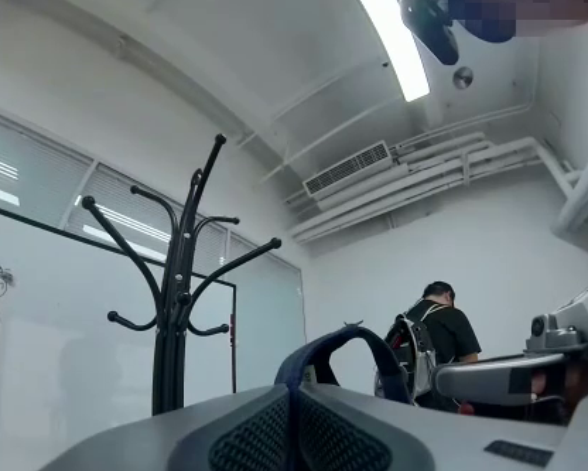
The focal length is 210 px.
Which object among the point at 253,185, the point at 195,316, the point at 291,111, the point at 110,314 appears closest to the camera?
the point at 110,314

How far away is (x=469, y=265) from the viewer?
1694 mm

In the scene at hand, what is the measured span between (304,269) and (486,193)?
2.24 meters

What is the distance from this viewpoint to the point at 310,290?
2438 mm

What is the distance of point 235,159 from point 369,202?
4.794 ft

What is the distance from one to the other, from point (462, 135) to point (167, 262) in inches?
104.87

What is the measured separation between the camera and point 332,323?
212.0 centimetres

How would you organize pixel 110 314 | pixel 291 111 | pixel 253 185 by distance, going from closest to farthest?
pixel 110 314, pixel 291 111, pixel 253 185

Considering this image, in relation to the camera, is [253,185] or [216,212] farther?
[253,185]

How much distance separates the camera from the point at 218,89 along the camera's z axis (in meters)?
1.72

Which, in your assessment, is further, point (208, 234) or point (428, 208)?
point (428, 208)

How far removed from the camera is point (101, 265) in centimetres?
63.5

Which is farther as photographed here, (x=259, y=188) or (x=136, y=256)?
(x=259, y=188)

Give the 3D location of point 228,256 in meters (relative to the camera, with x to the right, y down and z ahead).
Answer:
(-0.524, 0.160, 1.658)

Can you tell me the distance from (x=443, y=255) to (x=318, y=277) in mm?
1389

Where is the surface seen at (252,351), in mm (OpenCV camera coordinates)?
(-325, 876, 1450)

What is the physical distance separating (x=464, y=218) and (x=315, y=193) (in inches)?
61.87

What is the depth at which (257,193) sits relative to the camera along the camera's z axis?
232.2 centimetres

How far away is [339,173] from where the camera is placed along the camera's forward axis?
2039 millimetres

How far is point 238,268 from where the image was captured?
1.70 m

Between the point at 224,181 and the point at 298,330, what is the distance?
1.63 meters

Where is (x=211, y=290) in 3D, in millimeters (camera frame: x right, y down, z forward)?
(-404, 258, 971)

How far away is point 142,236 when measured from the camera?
115.3 centimetres
